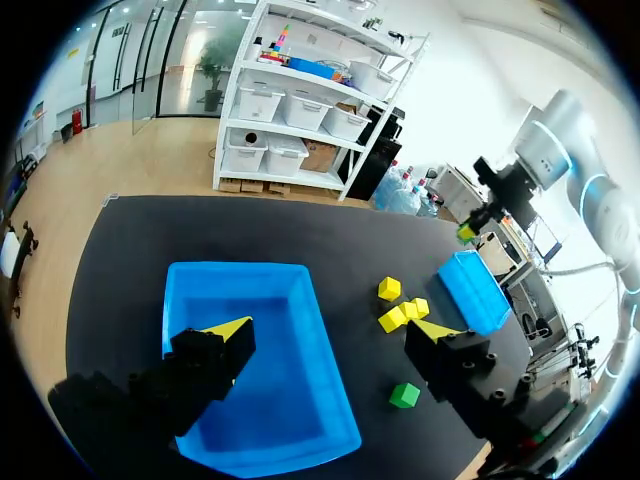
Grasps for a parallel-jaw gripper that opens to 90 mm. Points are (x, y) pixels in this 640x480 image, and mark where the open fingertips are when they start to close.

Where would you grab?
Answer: [[381, 279], [390, 303]]

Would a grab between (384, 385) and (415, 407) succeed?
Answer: Yes

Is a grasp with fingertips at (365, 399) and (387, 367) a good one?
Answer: No

